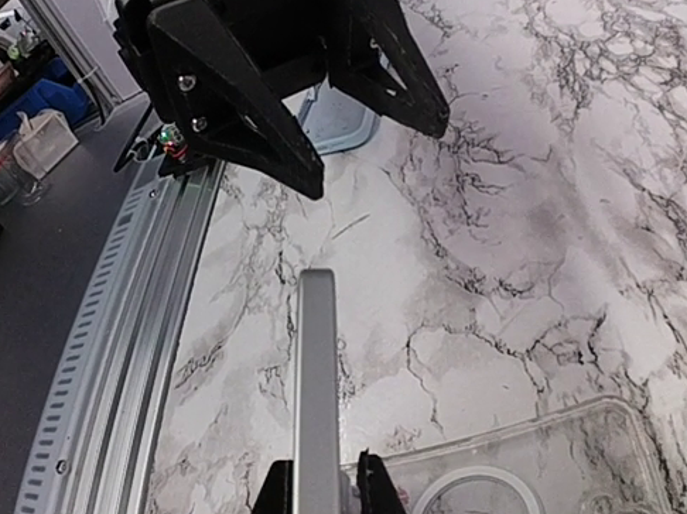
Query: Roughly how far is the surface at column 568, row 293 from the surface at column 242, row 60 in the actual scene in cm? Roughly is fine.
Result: 19 cm
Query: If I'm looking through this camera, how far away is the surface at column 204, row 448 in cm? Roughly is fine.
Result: 25 cm
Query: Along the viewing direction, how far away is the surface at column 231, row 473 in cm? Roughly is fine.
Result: 23 cm
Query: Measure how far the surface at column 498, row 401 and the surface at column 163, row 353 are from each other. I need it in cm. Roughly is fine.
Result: 21 cm
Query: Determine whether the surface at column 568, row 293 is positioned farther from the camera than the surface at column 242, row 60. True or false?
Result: true
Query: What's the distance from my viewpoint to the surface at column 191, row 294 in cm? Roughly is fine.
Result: 33 cm
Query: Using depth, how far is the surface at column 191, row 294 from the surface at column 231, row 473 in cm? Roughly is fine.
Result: 14 cm
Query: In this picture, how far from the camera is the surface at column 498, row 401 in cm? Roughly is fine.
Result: 21 cm
